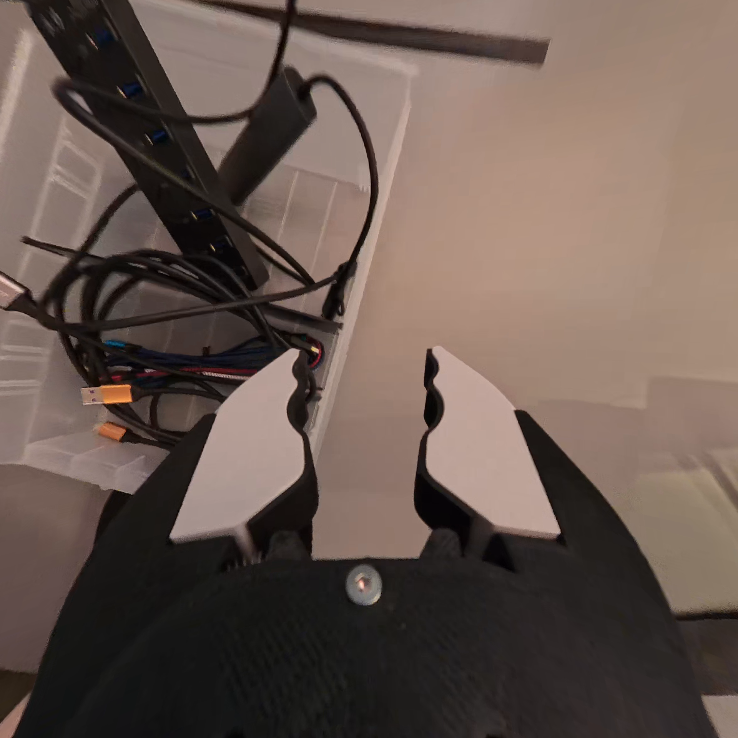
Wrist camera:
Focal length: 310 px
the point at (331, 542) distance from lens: 0.265 m
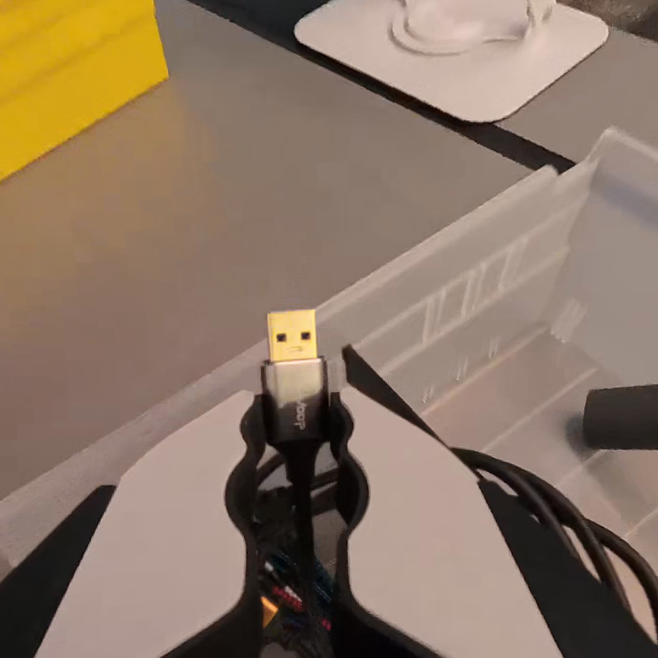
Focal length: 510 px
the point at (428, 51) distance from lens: 0.468 m
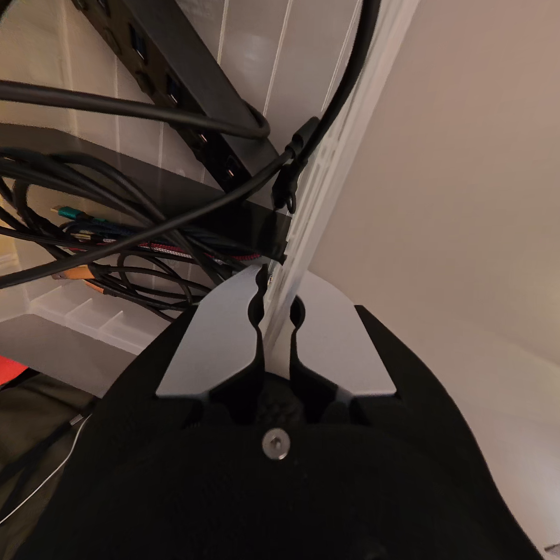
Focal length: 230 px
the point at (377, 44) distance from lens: 0.074 m
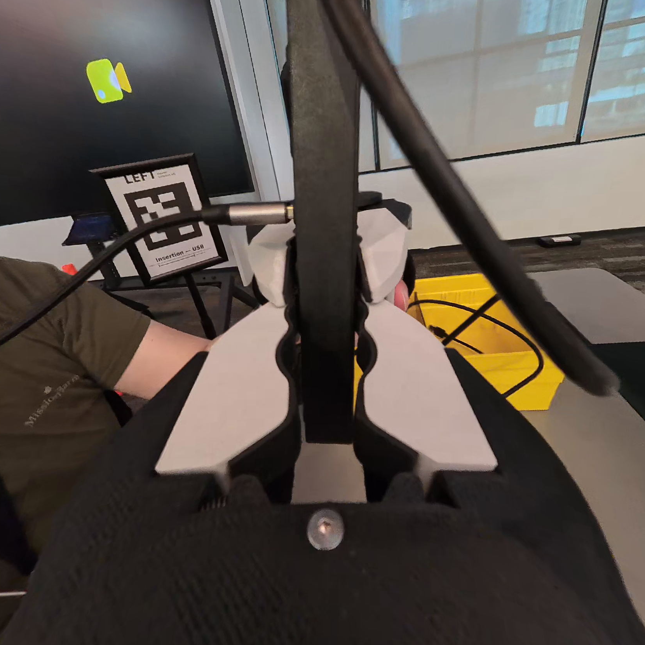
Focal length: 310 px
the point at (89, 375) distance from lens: 0.392 m
